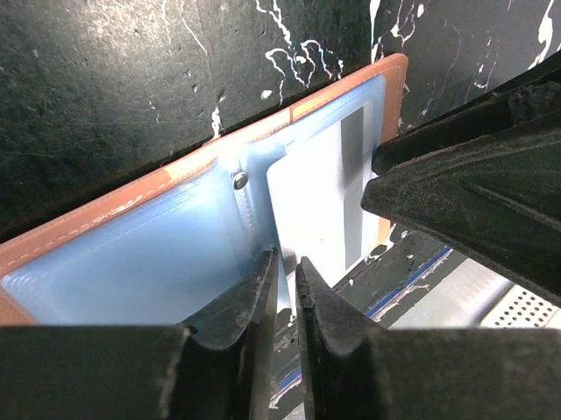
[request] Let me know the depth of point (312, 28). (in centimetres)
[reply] Depth: 11.4 cm.
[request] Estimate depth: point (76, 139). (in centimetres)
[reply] Close to 8.9 cm.
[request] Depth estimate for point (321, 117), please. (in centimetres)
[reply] 13.1 cm.
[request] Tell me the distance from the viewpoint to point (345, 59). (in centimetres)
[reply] 12.9 cm.
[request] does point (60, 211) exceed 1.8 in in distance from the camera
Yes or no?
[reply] yes
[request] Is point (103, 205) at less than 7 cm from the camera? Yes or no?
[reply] no
